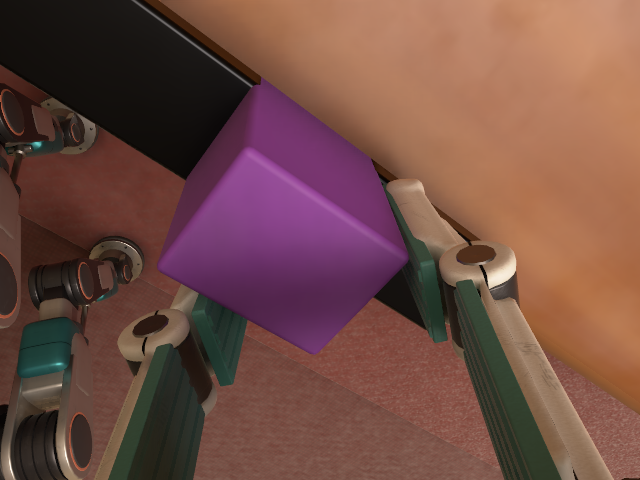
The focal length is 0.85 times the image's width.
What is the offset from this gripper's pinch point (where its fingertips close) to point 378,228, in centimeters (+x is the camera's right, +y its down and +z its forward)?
(1.5, -0.8, -3.6)

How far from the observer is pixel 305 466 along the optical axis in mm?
1378

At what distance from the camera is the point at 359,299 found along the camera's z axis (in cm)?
14.1

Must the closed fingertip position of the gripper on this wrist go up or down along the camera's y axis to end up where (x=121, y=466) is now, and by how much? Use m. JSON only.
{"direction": "down", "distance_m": 0.033}

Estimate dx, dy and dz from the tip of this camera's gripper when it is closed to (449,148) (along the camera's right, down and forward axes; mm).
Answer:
(46, -37, 20)

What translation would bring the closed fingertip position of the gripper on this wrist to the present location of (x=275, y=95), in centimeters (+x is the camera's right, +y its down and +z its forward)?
(-1.3, -4.9, -0.5)

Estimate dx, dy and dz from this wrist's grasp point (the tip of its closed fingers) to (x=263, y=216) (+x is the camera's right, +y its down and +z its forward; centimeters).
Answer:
(-1.3, -1.1, -4.5)

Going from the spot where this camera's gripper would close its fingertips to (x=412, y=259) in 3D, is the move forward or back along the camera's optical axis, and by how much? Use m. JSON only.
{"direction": "back", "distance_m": 0.036}

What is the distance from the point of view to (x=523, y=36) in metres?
0.17

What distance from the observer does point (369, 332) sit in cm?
115.6

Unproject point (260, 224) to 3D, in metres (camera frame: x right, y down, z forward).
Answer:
(-0.014, -0.004, 0.128)

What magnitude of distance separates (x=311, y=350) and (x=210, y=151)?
6.5 cm

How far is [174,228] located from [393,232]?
0.184 feet

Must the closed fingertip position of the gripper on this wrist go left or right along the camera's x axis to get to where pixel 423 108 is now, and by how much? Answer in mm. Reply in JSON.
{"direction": "right", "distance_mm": 35}

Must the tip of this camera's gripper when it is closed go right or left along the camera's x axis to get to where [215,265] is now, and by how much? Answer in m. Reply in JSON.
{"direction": "left", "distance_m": 0.025}

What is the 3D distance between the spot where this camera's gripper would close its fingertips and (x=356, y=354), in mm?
1044

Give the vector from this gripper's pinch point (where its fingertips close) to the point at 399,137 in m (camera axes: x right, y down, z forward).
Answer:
(0.028, -0.041, 0.017)

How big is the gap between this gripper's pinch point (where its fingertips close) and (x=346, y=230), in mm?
43

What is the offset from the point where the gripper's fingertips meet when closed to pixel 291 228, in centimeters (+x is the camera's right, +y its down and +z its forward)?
(-0.6, -0.8, -4.3)

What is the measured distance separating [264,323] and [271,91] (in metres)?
0.07
